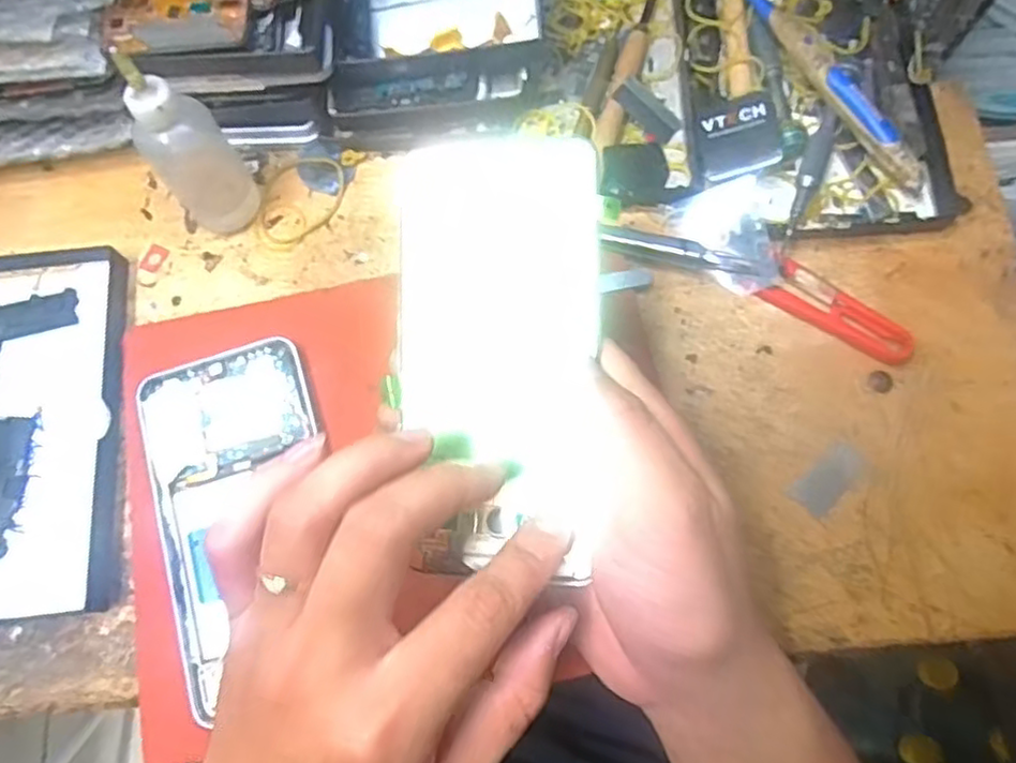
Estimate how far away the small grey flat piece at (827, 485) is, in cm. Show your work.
Edge pixels: (801, 506), (858, 450)
Actual size ≈ 3.6 cm
Apparent size = sqrt((858 - 801)^2 + (506 - 450)^2) = 80 px
Focal length ≈ 700 px
Distance = focal length * actual size / apparent size = 700 * 3.6 / 80 = 31.5 cm
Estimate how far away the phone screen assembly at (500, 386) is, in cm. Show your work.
Edge pixels: (485, 138), (485, 565)
Actual size ≈ 15.6 cm
Apparent size = 565 - 138 = 427 px
Distance = focal length * actual size / apparent size = 700 * 15.6 / 427 = 25.6 cm
